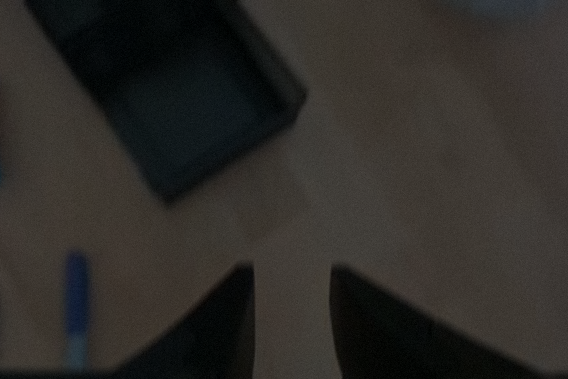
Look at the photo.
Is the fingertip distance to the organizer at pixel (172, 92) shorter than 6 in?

No

